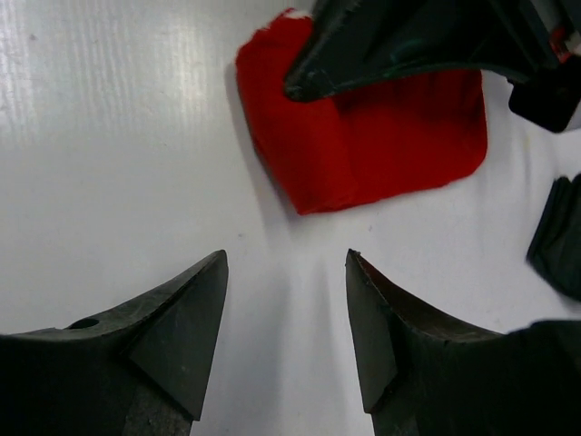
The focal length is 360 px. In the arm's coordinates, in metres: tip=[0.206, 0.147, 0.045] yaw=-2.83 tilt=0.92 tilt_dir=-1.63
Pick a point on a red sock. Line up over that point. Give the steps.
Red sock: at (374, 143)
Going straight down, the gripper lands at: (256, 249)
Error right in the picture ≈ 0.067 m
Error up in the picture ≈ 0.057 m
Picture right, in the arm's axes = (cos(yaw), sin(yaw)) = (cos(-2.83), sin(-2.83)) = (-0.952, -0.307)
Picture up, in the arm's axes = (-sin(yaw), cos(yaw)) = (0.307, -0.952)
Move = error right × picture right + error up × picture up = 0.067 × (-0.952, -0.307) + 0.057 × (0.307, -0.952) = (-0.046, -0.075) m
Target = tip + move = (0.206, 0.147) + (-0.046, -0.075) = (0.160, 0.072) m
Length of the move = √((-0.046)² + (-0.075)²) = 0.088 m
Lined up to begin with (within 0.02 m)? 0.088 ≥ 0.02, so no
